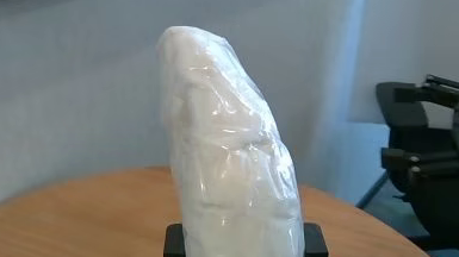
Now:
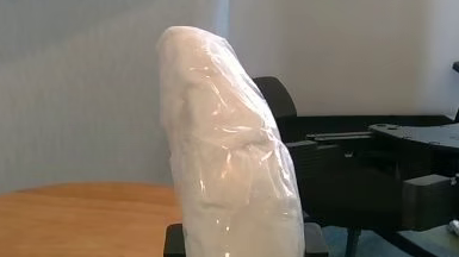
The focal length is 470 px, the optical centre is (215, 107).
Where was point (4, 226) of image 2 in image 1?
[139, 197]
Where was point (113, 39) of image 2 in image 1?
[247, 31]
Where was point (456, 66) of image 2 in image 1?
out of view
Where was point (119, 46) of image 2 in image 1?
[252, 38]
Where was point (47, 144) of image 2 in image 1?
hidden
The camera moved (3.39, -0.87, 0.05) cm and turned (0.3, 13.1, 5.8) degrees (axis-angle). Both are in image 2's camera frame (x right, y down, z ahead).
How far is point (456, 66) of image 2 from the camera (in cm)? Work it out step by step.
Same point in image 1: out of view, so can't triangulate
Depth ≈ 114.4 cm
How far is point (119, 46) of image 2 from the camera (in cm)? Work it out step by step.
Same point in image 1: (252, 38)
Lens distortion: small
Without the rotation = (252, 38) rotated by (-0.3, -13.1, -5.8) degrees = (137, 42)
Parallax in x = 137 - 119 = 18 px
Pixels from centre = 137 - 215 = -78 px
Depth = (focal length × move right - pixels from centre × move ahead) / parallax = (470 × 3.39 - (-78) × 0.05) / 18 = (1593.3 - (-3.9)) / 18 = 1597.2 / 18 = 88.7 cm
